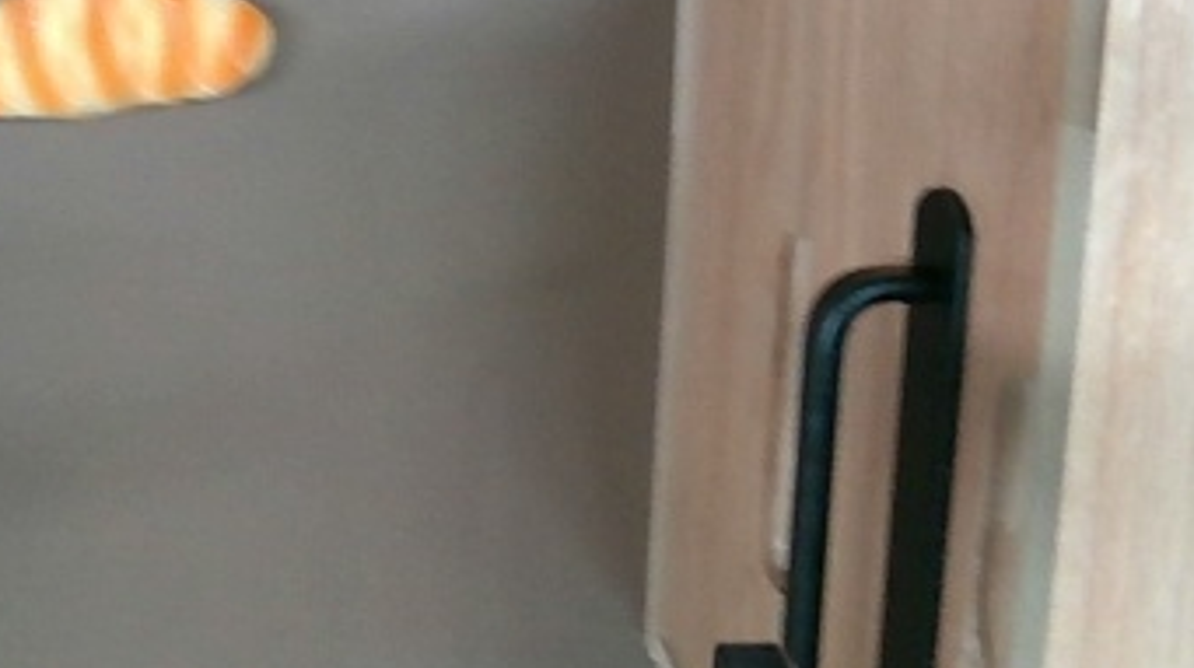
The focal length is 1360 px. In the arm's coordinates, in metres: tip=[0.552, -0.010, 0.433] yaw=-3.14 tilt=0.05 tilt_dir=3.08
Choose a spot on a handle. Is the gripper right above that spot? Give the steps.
Handle: pixel (929, 285)
Where the gripper would land: (319, 128)
Offset right in the picture ≈ 0.152 m
Offset up in the picture ≈ -0.006 m
Picture right, in the arm's axes = (cos(yaw), sin(yaw)) = (cos(-3.14), sin(-3.14)) = (-1.000, -0.002)
Picture up, in the arm's axes = (-sin(yaw), cos(yaw)) = (0.002, -1.000)
Move = offset right × picture right + offset up × picture up = 0.152 × (-1.000, -0.002) + (-0.006) × (0.002, -1.000) = (-0.152, 0.006) m
Target = tip + move = (0.552, -0.010) + (-0.152, 0.006) = (0.400, -0.004) m
Length of the move = √((-0.152)² + 0.006²) = 0.152 m
Lined up (within 0.02 m)? 0.152 ≥ 0.02, so no
